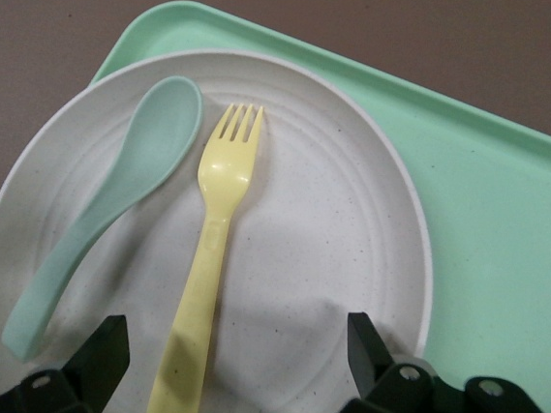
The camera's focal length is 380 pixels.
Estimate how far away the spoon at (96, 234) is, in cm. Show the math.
Physical size: about 14.5 cm
Opposite edges: (20, 359), (191, 81)
Size in the image = sqrt((191 - 20)^2 + (359 - 81)^2) = 326 px
Depth = focal length * physical size / size in the image = 380 * 14.5 / 326 = 16.9 cm
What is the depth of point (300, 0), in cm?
21.5
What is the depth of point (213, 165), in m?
0.176
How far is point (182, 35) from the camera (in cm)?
21.7
